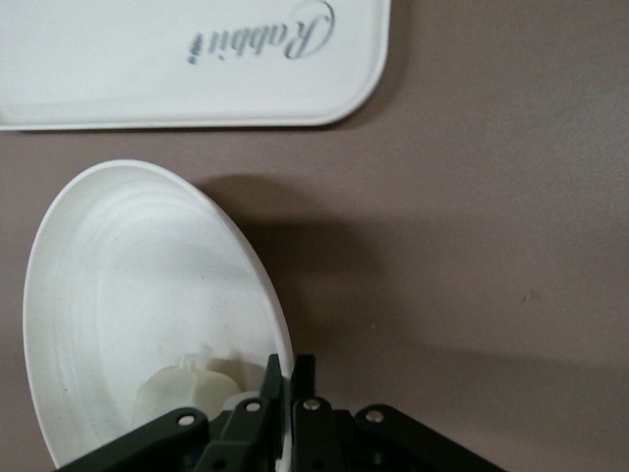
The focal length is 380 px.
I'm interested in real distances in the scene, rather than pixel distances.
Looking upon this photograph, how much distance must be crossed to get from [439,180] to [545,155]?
44mm

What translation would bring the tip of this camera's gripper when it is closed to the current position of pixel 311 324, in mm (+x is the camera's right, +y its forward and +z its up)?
(8, 36, 14)

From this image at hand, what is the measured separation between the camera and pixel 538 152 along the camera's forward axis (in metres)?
0.16

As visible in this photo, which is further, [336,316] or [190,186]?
[336,316]

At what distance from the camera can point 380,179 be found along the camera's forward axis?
0.18 metres

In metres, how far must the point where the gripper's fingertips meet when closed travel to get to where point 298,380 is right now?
0.03

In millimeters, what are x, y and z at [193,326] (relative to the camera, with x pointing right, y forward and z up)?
(-66, 202, -48)

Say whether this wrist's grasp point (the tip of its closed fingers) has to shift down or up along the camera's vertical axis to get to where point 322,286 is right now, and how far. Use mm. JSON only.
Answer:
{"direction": "up", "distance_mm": 34}

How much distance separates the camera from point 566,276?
16.0 centimetres

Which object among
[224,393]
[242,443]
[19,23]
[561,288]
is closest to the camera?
[242,443]

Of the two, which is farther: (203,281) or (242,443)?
(203,281)

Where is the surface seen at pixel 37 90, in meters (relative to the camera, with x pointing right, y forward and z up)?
(-0.182, 0.245, 0.095)

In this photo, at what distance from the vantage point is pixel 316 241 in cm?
19.6

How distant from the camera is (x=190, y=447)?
0.10 m

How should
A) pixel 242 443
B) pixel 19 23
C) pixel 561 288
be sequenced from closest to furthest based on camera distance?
pixel 242 443
pixel 561 288
pixel 19 23

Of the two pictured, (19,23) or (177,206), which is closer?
(177,206)

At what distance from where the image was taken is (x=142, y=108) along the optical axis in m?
0.22

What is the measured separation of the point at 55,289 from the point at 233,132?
0.453ft

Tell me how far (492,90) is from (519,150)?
0.03m

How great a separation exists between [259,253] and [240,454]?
12.4 cm

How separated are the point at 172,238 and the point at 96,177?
0.150ft

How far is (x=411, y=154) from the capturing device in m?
0.18

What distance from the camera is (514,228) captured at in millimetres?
166

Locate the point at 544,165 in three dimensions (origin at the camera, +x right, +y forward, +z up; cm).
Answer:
(9.6, 15.9, 3.0)

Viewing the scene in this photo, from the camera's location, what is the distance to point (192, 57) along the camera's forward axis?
20.4cm

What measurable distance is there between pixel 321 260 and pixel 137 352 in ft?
0.40

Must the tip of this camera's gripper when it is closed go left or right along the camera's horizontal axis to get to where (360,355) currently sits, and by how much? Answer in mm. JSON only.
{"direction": "right", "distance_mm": 33}
